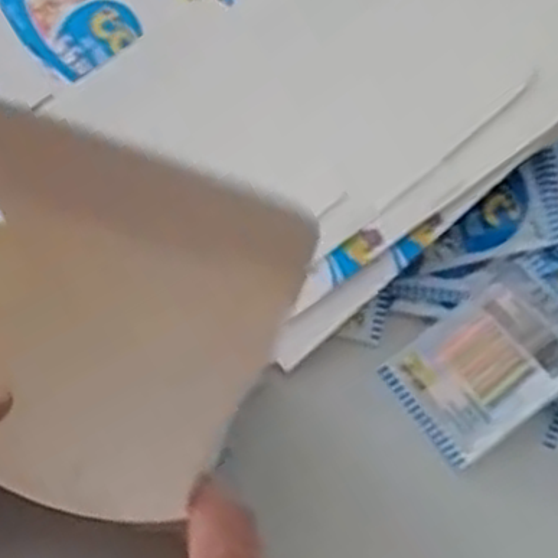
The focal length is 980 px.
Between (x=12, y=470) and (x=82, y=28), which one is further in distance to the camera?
(x=82, y=28)

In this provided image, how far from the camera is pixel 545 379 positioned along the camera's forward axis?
1.623 ft

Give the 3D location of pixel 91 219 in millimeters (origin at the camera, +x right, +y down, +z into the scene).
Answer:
(-77, -24, 397)

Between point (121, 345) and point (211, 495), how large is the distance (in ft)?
0.269

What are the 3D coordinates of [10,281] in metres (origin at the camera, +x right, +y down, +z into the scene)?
(-0.114, 0.001, 0.408)

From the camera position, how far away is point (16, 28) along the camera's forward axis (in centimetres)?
55.3

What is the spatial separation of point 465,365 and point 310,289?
8.7 cm

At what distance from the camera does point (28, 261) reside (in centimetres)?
40.7

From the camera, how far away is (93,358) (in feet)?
1.419

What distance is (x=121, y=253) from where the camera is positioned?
41.0 centimetres

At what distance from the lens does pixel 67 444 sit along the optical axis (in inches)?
17.69

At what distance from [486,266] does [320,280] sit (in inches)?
3.38

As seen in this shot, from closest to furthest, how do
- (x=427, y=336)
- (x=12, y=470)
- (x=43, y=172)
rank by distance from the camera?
(x=43, y=172) < (x=12, y=470) < (x=427, y=336)

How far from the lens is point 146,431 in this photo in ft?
1.506

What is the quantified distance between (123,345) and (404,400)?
0.159 m

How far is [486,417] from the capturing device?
497mm

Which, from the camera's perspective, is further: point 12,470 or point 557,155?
point 557,155

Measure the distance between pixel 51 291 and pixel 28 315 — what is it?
15mm

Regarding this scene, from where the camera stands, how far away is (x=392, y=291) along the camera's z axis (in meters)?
0.526

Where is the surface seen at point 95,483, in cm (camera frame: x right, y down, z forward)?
(-8.9, 9.9, 46.5)

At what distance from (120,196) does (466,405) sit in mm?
214

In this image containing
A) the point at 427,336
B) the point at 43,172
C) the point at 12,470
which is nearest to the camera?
the point at 43,172
